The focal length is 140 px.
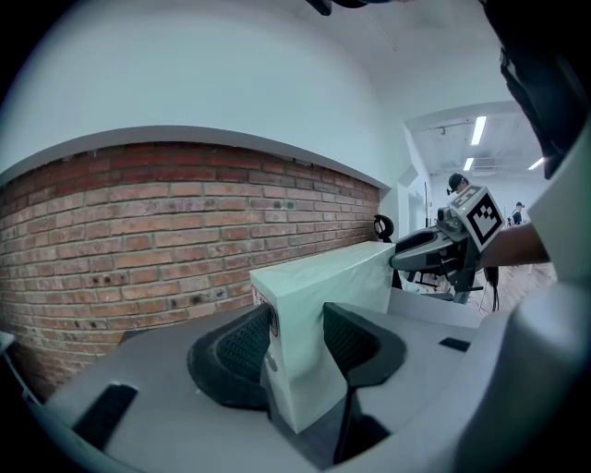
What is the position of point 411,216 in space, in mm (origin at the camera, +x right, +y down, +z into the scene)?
(1638, -273, 1659)

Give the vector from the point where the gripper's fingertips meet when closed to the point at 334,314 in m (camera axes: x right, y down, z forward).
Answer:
(0.018, 0.000, -0.025)

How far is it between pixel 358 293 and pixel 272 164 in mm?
635

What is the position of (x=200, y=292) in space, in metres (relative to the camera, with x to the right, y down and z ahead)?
(-0.367, 0.218, 0.453)

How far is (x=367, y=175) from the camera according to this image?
0.870m

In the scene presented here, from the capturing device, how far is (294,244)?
0.696m

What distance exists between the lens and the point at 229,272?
0.519m

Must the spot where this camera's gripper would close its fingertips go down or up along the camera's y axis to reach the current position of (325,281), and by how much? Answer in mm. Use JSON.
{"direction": "up", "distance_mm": 18}

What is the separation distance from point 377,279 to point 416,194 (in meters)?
2.692

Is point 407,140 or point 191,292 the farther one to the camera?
point 407,140

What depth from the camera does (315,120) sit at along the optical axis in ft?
1.829

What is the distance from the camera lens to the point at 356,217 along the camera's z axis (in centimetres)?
102.3

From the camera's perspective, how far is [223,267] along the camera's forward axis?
50.4 cm

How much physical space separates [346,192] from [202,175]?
86.5cm

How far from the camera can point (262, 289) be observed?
100 millimetres

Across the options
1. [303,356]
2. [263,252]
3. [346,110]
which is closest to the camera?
[303,356]

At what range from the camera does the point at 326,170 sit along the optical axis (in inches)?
31.68

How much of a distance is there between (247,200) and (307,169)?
1.265ft

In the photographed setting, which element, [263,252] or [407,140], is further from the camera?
[407,140]

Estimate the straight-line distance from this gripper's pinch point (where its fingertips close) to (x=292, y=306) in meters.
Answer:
0.023

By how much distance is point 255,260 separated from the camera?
1.910ft

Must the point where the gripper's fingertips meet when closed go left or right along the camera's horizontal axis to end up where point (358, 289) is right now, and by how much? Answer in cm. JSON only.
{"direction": "right", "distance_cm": 5.5}

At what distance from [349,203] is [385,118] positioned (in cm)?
113.3

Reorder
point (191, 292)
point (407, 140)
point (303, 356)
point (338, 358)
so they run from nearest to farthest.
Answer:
point (338, 358)
point (303, 356)
point (191, 292)
point (407, 140)

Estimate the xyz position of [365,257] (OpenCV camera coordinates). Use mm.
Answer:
(72, 23, 137)

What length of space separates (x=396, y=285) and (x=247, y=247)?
965mm

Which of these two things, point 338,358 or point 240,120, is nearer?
point 338,358
